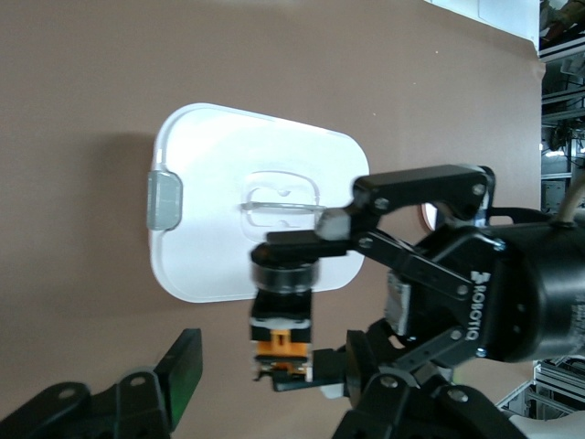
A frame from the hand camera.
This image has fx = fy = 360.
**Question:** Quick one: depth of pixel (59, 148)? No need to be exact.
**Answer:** 458 mm

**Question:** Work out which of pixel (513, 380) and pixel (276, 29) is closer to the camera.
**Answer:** Pixel (276, 29)

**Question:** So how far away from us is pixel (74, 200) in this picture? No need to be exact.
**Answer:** 470 mm

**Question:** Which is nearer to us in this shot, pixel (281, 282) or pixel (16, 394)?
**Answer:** Pixel (281, 282)

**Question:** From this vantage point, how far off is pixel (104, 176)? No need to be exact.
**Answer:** 488 mm

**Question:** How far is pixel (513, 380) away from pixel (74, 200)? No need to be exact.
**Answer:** 1401 mm

